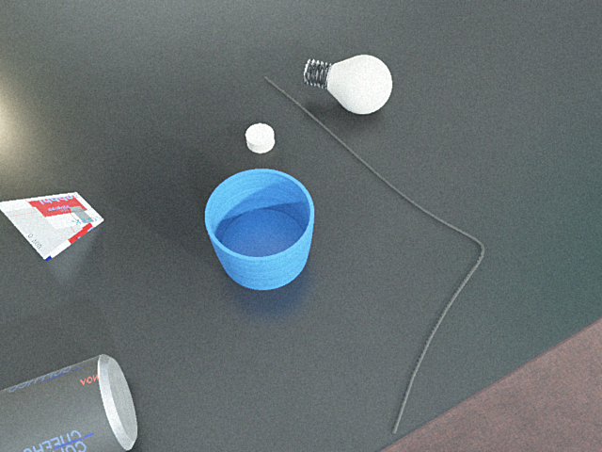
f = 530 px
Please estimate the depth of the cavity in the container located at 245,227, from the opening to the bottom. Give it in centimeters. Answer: 5.1
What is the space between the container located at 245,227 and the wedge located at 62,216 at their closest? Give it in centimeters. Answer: 11.0
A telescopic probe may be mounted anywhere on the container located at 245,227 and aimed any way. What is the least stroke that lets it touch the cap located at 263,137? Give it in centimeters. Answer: 6.8
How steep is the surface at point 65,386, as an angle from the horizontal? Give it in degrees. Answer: 18
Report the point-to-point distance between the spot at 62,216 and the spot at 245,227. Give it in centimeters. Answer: 15.8
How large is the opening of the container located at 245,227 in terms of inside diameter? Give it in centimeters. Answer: 7.9
